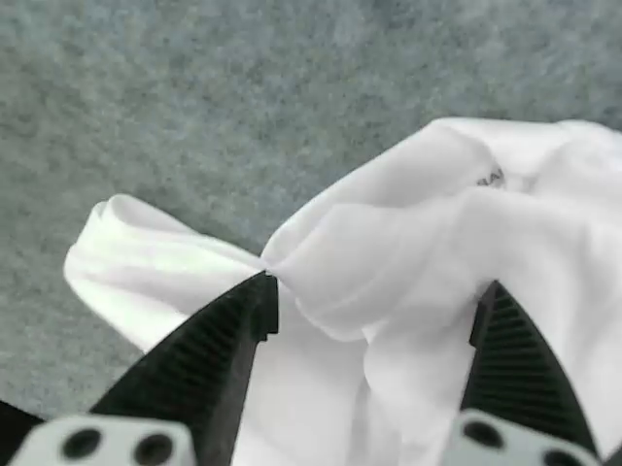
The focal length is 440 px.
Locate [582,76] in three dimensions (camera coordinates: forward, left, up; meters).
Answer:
(0.105, -0.066, 0.036)

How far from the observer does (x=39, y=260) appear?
0.16 meters

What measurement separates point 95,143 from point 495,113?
111mm

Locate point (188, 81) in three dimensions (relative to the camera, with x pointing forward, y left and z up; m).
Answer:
(0.115, 0.031, 0.038)

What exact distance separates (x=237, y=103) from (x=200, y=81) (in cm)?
1.1

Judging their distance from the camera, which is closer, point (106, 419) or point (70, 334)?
point (106, 419)

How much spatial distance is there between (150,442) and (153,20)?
0.304 ft

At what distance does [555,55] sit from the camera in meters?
0.10

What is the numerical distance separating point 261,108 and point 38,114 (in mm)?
64

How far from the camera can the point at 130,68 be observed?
11.5 centimetres

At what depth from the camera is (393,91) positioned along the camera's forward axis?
112 millimetres

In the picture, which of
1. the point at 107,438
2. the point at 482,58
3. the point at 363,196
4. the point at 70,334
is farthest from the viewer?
the point at 70,334

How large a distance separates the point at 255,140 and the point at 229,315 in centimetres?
4.9

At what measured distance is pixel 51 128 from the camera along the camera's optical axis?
5.03 inches

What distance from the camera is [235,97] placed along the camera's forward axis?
11.7 centimetres

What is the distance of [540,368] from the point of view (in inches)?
3.65

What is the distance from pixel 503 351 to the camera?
9.8 centimetres

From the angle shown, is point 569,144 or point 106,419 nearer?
point 106,419

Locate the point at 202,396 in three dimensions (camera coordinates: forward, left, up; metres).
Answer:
(0.087, 0.020, -0.033)

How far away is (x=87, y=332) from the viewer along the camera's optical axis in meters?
0.19

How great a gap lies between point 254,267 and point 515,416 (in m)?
0.09

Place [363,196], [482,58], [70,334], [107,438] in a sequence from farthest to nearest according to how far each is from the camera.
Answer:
[70,334], [363,196], [482,58], [107,438]

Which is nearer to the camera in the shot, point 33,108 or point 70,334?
point 33,108
